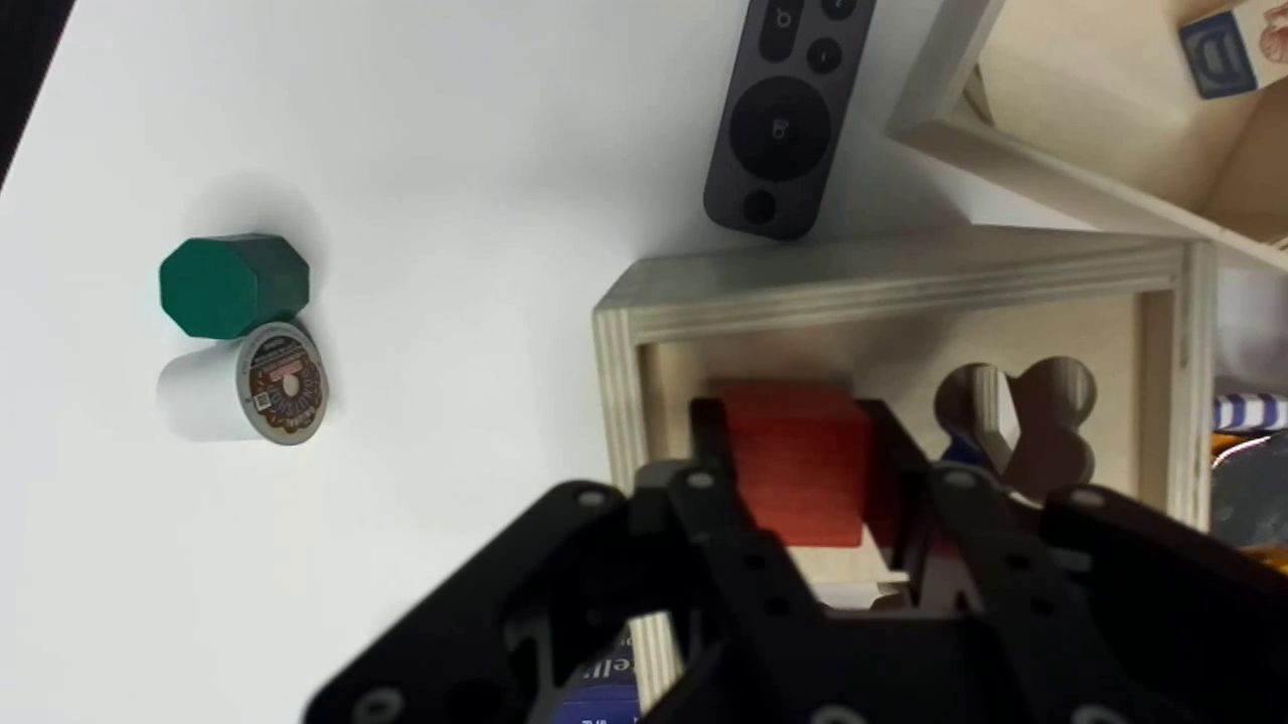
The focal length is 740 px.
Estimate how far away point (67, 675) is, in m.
0.368
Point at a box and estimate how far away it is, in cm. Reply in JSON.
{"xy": [860, 315], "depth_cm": 16.3}
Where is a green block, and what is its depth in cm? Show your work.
Position in the image: (234, 278)
Edge pixels: (231, 235), (237, 337)
Size in the image = √((237 − 231)² + (337 − 235)²) = 102 px
True size ≈ 3.8 cm
Depth = focal length × true size ÷ size in the image = 740 × 3.8 ÷ 102 = 27.6 cm
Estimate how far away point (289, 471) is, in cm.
33.5
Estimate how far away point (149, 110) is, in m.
0.303
